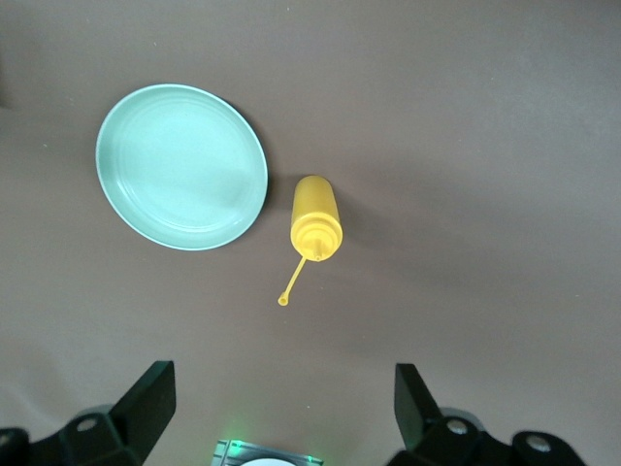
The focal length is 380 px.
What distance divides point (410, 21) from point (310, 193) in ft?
0.69

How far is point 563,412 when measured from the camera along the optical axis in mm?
635

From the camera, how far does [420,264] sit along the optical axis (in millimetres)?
517

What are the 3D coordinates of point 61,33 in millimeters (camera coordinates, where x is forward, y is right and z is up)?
(402, -272, 218)

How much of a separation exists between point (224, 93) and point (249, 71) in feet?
0.13

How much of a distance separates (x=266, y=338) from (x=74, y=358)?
310mm

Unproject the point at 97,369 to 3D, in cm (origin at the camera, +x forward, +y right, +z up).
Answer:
(59.8, -34.6, -21.6)

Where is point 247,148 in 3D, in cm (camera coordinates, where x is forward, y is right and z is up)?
(44.2, -7.7, 10.2)

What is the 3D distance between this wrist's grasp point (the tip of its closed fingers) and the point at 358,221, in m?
0.34

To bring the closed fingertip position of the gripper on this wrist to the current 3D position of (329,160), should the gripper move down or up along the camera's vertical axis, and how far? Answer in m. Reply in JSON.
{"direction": "up", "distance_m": 0.150}

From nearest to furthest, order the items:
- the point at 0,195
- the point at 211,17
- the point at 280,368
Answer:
1. the point at 211,17
2. the point at 0,195
3. the point at 280,368

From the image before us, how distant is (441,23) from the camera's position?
15.63 inches

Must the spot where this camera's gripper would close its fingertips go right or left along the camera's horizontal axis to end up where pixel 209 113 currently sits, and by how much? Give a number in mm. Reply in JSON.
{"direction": "left", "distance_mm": 108}

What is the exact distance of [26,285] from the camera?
0.54 m

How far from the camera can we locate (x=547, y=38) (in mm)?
402

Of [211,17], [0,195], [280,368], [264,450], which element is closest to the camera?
[211,17]

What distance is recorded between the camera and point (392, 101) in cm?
42.9

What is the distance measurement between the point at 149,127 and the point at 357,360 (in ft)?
1.45

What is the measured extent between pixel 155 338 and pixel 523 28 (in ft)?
2.06

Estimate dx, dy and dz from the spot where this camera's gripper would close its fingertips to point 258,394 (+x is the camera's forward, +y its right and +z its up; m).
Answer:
(0.457, -0.079, -0.205)

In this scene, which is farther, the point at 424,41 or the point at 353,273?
the point at 353,273

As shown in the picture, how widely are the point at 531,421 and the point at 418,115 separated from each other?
1.871ft

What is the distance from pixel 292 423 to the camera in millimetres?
649

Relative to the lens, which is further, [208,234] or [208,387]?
[208,387]

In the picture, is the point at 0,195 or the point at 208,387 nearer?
the point at 0,195

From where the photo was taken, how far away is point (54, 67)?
1.364 feet

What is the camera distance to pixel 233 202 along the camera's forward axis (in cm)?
47.4
